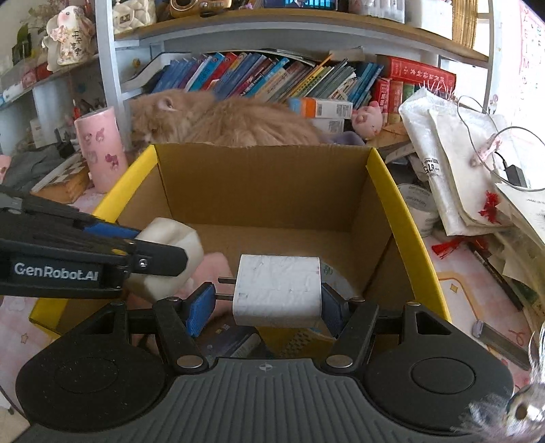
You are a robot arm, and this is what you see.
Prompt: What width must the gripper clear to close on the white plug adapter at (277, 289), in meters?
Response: approx. 0.044 m

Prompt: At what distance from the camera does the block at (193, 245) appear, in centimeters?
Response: approx. 16.1 cm

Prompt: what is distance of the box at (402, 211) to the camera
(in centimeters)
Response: approx. 16.1 cm

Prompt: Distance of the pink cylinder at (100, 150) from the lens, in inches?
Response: approx. 15.1 in

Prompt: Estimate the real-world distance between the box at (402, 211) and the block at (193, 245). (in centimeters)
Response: approx. 14.4 cm

